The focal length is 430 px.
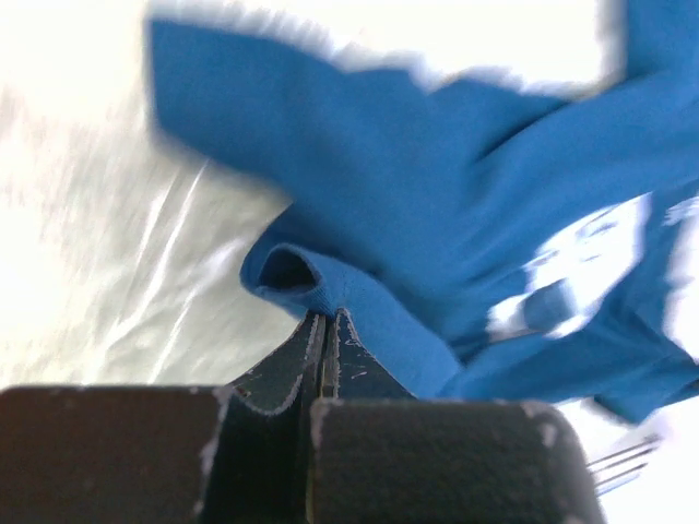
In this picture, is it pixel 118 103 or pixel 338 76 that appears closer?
pixel 118 103

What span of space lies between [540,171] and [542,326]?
0.507 feet

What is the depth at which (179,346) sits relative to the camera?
0.237 m

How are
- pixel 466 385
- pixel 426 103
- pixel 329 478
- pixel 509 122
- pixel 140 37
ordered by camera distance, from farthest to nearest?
pixel 466 385 > pixel 509 122 > pixel 426 103 > pixel 140 37 > pixel 329 478

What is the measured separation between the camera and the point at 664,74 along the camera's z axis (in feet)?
1.178

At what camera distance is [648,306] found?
44.9 cm

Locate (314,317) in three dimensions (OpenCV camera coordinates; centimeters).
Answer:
(-1.0, 1.6, 13.0)

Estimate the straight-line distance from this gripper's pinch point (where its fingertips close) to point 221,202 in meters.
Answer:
0.109

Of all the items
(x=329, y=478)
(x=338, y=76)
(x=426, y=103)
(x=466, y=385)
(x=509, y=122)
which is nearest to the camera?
(x=329, y=478)

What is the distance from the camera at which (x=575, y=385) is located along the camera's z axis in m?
0.379

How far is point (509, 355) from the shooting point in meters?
0.381

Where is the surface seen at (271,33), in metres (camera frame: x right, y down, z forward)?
(-0.038, -0.115, 0.210)

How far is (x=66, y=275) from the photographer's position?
0.650ft

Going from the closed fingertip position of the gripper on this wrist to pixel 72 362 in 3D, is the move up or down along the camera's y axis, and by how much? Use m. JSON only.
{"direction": "down", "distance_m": 0.031}

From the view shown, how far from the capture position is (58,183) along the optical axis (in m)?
0.186

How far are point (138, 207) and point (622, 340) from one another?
44.4cm

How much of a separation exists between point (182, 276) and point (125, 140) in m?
0.073

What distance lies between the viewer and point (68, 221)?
7.55 inches

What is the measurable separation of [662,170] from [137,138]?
1.405ft

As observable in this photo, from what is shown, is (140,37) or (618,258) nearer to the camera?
(140,37)

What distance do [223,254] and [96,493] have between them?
212 mm

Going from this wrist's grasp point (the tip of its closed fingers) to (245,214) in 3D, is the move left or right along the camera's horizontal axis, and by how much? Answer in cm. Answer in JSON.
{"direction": "left", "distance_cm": 5.0}

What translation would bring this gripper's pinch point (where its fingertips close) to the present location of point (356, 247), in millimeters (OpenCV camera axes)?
(11, -28, 111)

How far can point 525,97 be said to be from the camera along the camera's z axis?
309mm

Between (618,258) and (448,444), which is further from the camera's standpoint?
(618,258)

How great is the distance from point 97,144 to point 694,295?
28.30 inches

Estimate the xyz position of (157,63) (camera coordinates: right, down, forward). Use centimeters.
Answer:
(-8.4, -8.9, 18.8)
